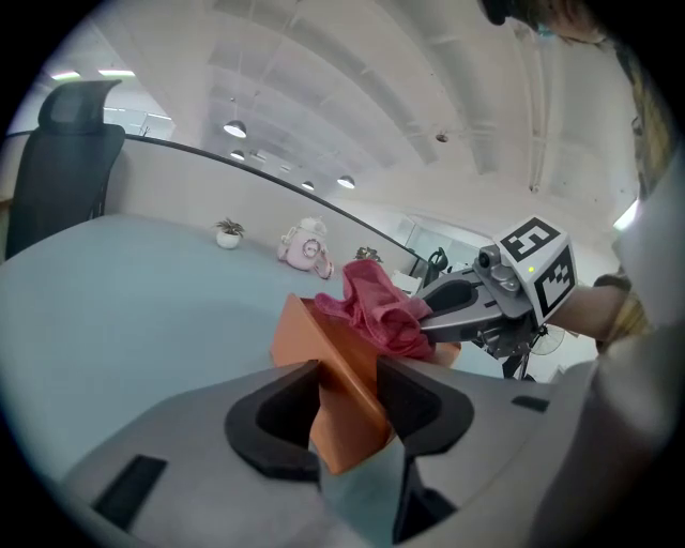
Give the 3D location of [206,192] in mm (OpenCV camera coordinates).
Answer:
(-450, -273, 393)

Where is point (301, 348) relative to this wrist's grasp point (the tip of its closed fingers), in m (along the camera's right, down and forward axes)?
(-0.045, 0.009, 0.020)

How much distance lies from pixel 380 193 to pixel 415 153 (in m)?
1.392

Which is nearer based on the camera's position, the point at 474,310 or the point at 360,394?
the point at 360,394

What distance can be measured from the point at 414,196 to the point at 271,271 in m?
4.139

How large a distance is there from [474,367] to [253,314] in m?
0.543

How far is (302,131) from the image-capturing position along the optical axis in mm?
3384

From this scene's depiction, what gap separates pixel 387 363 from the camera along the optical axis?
93 millimetres

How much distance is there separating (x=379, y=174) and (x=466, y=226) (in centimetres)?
279.4

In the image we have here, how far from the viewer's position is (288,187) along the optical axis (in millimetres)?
543

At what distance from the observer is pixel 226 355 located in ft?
0.456

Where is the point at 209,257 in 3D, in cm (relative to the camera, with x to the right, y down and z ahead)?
(-30.7, -4.2, 30.2)

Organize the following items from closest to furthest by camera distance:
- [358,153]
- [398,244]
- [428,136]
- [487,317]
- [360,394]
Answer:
[360,394]
[487,317]
[398,244]
[428,136]
[358,153]

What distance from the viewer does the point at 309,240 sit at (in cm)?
45.7

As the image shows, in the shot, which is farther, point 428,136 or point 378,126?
point 378,126

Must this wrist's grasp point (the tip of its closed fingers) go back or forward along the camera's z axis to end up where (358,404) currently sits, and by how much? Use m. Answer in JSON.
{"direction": "back", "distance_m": 0.032}

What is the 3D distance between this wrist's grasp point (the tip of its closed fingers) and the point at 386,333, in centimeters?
3.4

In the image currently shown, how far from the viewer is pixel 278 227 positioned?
0.589 meters

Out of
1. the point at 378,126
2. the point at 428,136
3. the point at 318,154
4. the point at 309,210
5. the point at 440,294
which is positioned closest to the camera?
the point at 440,294

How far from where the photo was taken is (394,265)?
1.124m

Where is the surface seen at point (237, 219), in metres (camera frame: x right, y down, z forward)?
(-0.380, -0.198, 0.492)

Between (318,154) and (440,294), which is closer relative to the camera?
(440,294)

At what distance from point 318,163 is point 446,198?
12.930 ft

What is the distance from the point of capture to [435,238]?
14.122ft

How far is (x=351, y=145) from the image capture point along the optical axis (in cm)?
353.9

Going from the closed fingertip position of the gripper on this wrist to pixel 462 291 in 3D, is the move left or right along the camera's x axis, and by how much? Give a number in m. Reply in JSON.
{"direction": "right", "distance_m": 0.140}

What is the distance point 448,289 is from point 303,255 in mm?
388
